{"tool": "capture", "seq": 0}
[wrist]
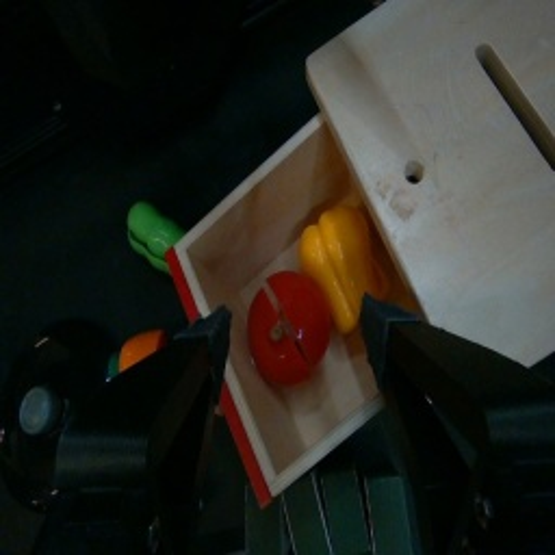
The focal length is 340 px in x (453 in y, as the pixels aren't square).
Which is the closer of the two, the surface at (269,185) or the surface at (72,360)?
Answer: the surface at (269,185)
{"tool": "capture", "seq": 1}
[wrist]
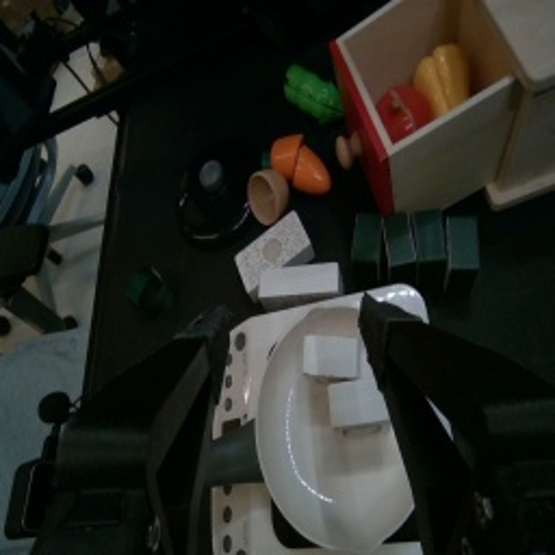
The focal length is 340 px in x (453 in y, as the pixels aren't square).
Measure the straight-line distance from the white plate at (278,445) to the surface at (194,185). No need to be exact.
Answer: approximately 10 in
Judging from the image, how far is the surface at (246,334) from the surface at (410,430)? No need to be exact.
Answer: approximately 8 in
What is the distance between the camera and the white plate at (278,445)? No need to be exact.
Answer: approximately 10 in
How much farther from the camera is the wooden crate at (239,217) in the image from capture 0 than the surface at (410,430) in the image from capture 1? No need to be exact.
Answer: 3 in
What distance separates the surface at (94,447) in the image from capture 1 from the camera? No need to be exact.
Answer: approximately 3 in
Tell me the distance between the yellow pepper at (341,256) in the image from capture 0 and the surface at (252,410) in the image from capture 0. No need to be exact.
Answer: approximately 3 in
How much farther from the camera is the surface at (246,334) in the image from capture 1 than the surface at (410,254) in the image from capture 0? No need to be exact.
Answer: 6 in
